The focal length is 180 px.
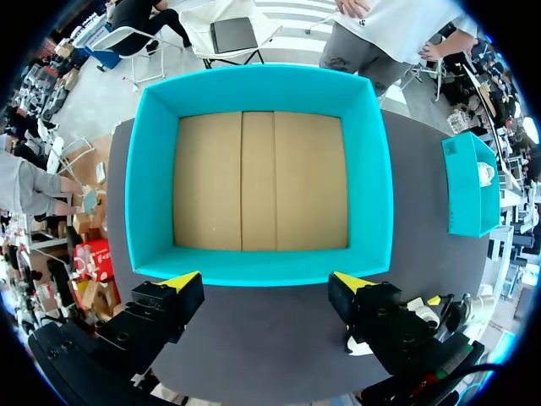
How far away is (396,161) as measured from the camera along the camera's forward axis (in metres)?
0.342

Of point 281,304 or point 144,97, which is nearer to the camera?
point 144,97

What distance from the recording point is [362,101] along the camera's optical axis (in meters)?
0.231

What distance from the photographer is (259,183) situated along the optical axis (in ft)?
1.085

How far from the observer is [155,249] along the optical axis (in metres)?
0.261

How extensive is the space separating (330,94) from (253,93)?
5.30 inches

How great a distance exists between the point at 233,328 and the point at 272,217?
0.274 m

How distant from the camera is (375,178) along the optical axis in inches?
9.17

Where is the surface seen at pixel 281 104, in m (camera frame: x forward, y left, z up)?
(0.303, -0.025, 0.197)

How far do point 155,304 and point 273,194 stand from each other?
0.934 ft

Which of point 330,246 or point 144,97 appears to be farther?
point 330,246

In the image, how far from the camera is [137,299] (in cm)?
6.0

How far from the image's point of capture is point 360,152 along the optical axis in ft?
0.896

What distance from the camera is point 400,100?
1141mm

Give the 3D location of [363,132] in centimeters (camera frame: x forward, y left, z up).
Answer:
(25.3, -15.9, 12.6)

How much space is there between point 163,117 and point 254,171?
0.211 metres

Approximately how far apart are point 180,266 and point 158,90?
29.0cm

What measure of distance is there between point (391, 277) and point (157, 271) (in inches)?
19.26

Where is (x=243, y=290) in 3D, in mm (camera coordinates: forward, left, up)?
(338, 51, -172)

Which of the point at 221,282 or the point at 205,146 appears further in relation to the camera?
the point at 205,146

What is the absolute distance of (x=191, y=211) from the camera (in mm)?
329
